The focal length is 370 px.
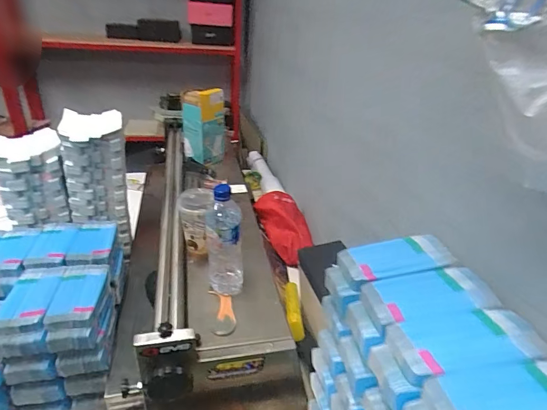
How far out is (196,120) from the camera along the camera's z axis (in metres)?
1.17

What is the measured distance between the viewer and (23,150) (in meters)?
0.87

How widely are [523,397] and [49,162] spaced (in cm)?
90.9

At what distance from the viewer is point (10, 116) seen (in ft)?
6.65

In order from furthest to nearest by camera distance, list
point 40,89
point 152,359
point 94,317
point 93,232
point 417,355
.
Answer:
point 40,89 > point 93,232 > point 94,317 > point 152,359 > point 417,355

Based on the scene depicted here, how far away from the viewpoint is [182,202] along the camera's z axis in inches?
30.22

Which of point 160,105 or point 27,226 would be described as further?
point 160,105

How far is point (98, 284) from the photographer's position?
71.4cm

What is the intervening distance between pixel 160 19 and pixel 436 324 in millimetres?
1954

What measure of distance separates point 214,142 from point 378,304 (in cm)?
90.4

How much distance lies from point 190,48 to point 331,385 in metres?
1.95

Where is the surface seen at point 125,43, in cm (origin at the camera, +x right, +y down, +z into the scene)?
(-73.5, -80.3, 184.3)

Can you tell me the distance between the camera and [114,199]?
35.76 inches

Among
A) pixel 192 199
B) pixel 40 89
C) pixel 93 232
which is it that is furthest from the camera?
pixel 40 89

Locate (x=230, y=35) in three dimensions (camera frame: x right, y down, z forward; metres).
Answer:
(-0.216, -0.859, 1.884)

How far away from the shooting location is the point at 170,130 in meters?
1.42

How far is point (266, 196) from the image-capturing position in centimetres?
113.4

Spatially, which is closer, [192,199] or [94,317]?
[94,317]

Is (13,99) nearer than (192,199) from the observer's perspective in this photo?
No

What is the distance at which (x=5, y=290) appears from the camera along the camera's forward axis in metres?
0.71

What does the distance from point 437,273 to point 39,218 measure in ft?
2.77

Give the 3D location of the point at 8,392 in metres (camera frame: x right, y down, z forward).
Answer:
(-0.457, 0.324, 0.641)

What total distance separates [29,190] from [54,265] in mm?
201
